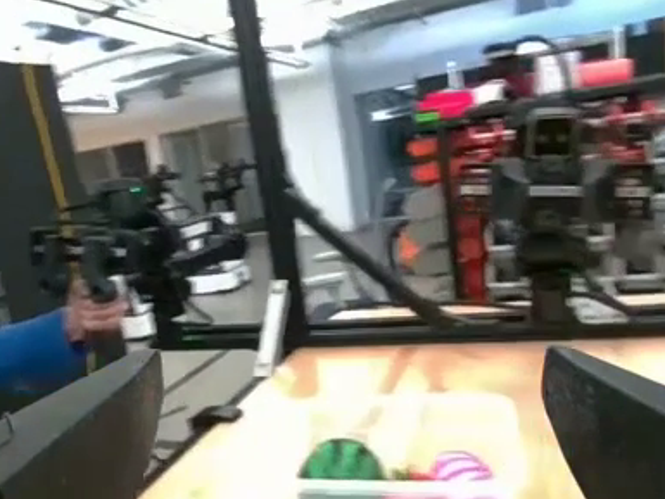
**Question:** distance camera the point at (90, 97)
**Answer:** 14.7 feet

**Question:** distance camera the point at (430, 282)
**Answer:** 10.0 feet

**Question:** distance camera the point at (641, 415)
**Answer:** 0.3 feet

